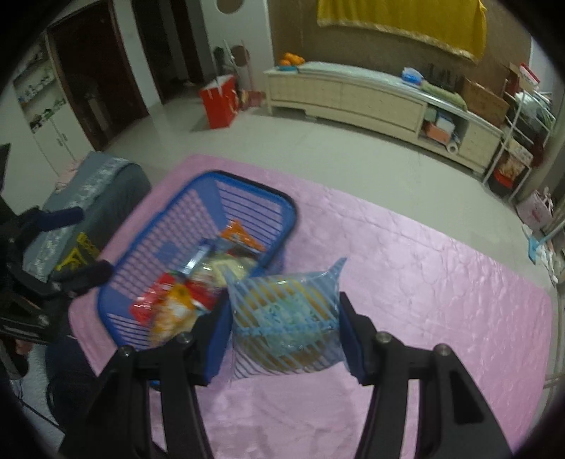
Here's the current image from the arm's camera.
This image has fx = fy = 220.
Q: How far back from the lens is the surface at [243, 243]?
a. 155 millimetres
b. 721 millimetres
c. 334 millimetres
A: c. 334 millimetres
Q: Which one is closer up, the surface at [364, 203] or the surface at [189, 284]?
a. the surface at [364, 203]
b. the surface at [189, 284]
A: b. the surface at [189, 284]
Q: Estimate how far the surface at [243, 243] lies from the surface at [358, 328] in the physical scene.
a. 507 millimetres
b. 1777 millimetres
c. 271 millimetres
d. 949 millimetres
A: c. 271 millimetres
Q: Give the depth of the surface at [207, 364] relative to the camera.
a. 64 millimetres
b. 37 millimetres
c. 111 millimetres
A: a. 64 millimetres
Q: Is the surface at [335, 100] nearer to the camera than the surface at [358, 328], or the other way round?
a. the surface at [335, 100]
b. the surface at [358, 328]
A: b. the surface at [358, 328]
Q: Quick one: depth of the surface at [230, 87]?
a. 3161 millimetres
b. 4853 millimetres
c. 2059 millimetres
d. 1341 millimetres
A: d. 1341 millimetres
